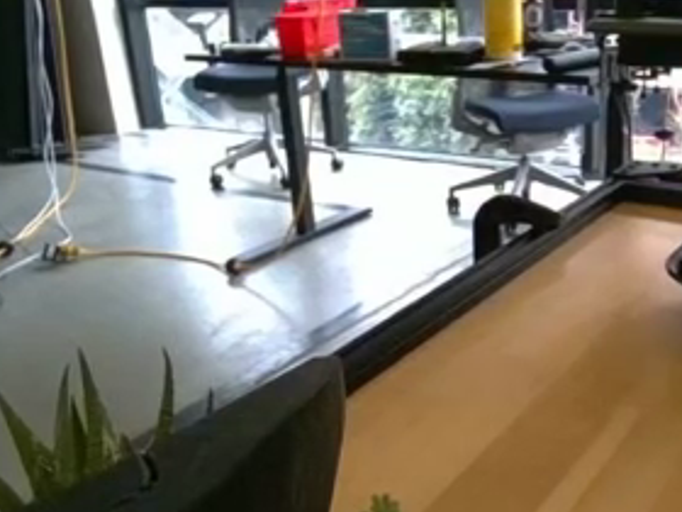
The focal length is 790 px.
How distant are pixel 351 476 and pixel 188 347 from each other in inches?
75.76

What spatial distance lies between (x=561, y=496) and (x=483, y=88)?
2.601 metres

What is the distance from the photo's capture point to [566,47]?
2270mm

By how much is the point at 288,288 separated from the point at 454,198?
1.018 m

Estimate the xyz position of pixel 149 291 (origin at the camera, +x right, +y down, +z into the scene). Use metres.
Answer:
(-0.592, 0.113, 2.690)

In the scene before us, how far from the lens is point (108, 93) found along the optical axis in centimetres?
430.3

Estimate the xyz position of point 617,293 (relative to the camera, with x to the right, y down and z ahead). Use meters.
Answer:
(0.208, 0.029, 0.570)

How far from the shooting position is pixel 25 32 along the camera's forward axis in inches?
153.34

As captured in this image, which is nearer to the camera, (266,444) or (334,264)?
(266,444)

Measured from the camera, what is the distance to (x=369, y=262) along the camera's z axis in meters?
2.760

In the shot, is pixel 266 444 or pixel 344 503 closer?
pixel 266 444

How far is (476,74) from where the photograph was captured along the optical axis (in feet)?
7.004

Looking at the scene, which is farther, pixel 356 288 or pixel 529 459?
pixel 356 288

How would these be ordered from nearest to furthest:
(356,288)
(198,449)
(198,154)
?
1. (198,449)
2. (356,288)
3. (198,154)

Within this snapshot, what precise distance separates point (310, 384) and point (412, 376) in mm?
403

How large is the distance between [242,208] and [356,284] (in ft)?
3.205

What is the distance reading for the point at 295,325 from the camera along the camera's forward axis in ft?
7.691

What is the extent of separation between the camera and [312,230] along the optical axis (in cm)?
306.3

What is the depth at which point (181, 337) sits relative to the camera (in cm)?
233.3

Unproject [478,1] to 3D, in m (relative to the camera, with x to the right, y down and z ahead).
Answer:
(0.468, -0.863, 2.631)

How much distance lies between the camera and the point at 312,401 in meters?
0.094

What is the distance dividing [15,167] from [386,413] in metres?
4.231

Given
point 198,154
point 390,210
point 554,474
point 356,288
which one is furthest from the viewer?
point 198,154
